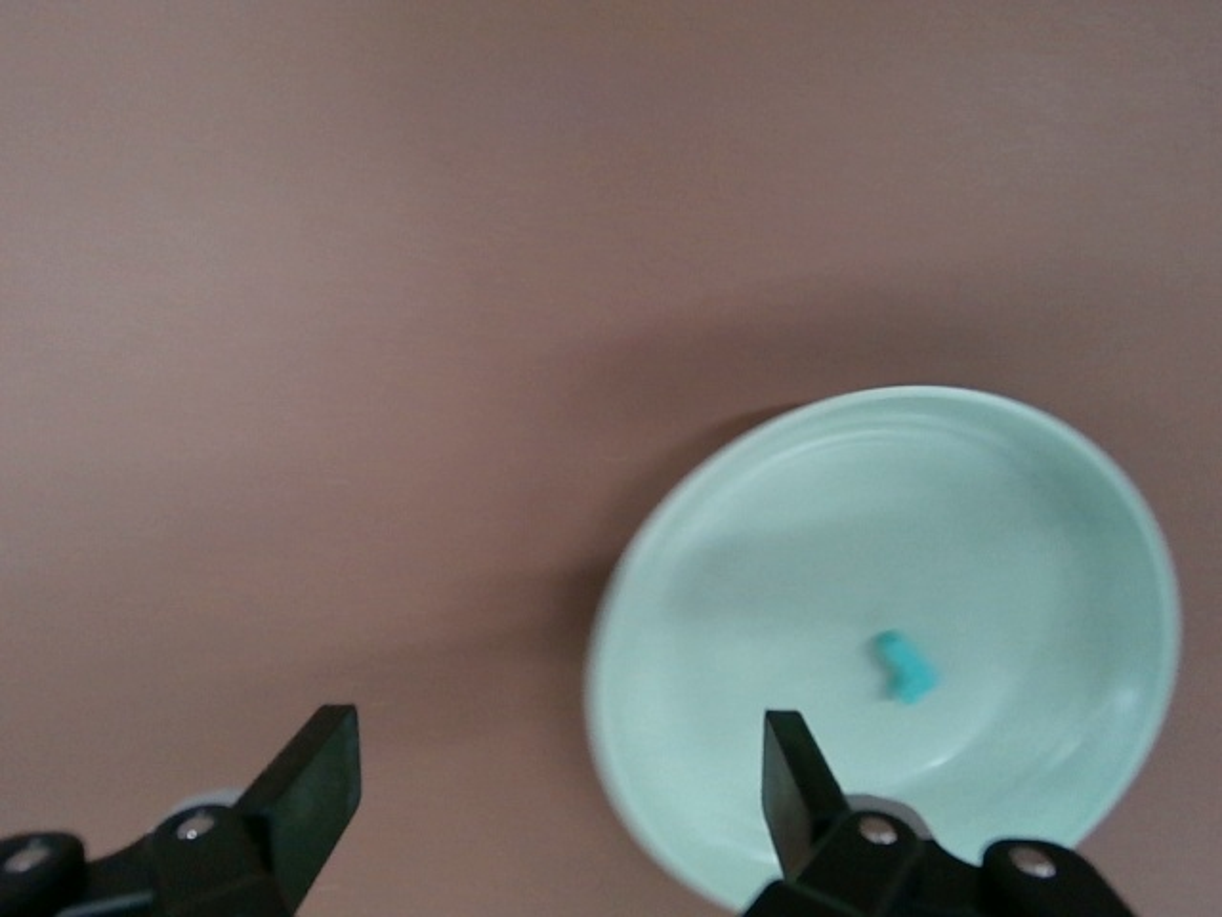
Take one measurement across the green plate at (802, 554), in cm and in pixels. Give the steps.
Real size ≈ 20.0 cm
Edges: (585, 690), (1175, 579)
Size in pixels = √((1175 − 585)² + (690 − 579)²) = 600 px
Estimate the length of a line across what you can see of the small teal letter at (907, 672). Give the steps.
Real size ≈ 2.7 cm
Edges: (892, 631), (917, 699)
Size in pixels = √((917 − 892)² + (699 − 631)²) = 72 px
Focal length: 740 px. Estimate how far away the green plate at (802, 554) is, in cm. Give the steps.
Depth = focal length × real size / size in pixels = 740 × 20.0 / 600 = 24.7 cm
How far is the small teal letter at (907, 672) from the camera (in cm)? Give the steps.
Depth = focal length × real size / size in pixels = 740 × 2.7 / 72 = 27.8 cm
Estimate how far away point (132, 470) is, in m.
0.245
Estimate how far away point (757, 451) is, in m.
0.238
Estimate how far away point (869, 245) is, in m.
0.240
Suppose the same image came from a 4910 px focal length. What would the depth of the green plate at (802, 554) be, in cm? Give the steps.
Depth = focal length × real size / size in pixels = 4910 × 20.0 / 600 = 163.7 cm
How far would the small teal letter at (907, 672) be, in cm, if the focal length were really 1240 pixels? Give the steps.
Depth = focal length × real size / size in pixels = 1240 × 2.7 / 72 = 46.5 cm
